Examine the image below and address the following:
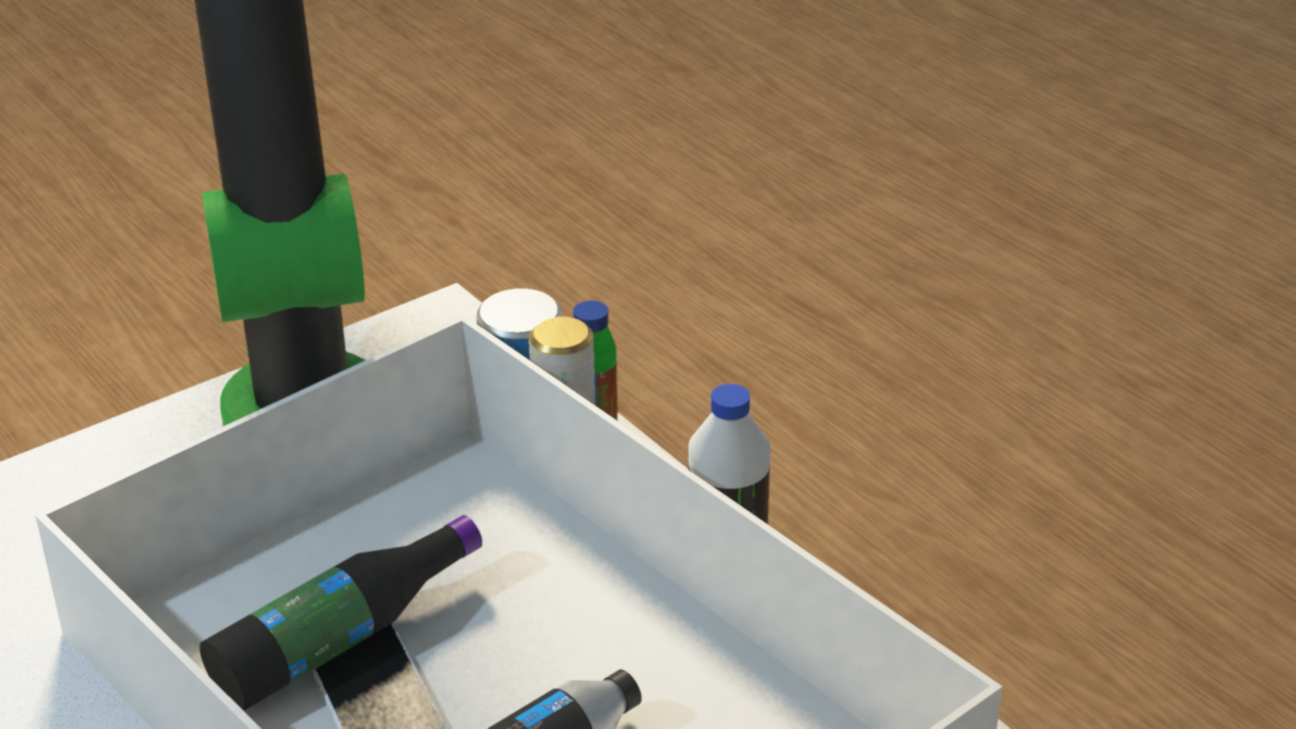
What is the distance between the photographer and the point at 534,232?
3.795 meters

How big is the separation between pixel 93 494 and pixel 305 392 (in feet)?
0.627

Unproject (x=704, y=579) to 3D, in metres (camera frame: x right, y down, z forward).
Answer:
(0.044, 0.168, 1.622)

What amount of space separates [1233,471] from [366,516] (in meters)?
1.865

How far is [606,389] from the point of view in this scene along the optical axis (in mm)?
1784

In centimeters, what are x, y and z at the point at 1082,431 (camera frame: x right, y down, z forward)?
(68.9, 10.6, 329.2)

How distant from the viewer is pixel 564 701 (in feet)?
4.833

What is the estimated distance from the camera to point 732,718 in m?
1.535

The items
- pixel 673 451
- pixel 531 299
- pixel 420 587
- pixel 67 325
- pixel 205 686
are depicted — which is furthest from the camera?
pixel 67 325

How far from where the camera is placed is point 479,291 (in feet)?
11.928

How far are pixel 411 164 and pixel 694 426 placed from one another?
100.0 cm

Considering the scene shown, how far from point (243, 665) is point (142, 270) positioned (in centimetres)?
230.9

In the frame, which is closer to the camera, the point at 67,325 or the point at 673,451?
the point at 673,451

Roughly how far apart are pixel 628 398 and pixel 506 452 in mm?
1587

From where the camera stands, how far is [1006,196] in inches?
153.05

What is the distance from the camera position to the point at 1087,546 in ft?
10.051

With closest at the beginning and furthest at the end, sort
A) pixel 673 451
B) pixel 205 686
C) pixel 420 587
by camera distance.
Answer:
pixel 205 686, pixel 420 587, pixel 673 451

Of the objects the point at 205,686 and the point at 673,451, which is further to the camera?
the point at 673,451

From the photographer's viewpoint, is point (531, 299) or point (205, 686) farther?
point (531, 299)

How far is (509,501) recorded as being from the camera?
5.724 ft

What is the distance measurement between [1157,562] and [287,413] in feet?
5.669

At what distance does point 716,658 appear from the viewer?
158.8 cm

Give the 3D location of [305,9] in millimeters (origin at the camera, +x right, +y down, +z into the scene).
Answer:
(-752, -781, 4565)
